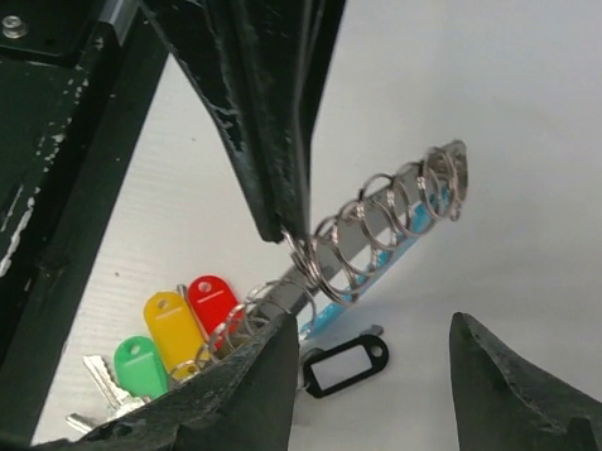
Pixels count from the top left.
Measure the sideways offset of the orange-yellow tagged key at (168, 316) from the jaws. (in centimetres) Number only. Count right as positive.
-10.6
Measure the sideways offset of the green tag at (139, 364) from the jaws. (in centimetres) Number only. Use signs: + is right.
-11.8
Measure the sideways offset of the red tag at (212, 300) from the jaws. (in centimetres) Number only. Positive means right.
-8.6
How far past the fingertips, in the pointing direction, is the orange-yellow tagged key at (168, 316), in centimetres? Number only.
7.4
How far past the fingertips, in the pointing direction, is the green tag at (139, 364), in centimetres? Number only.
5.0
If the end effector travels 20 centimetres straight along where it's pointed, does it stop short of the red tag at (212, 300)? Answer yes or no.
no
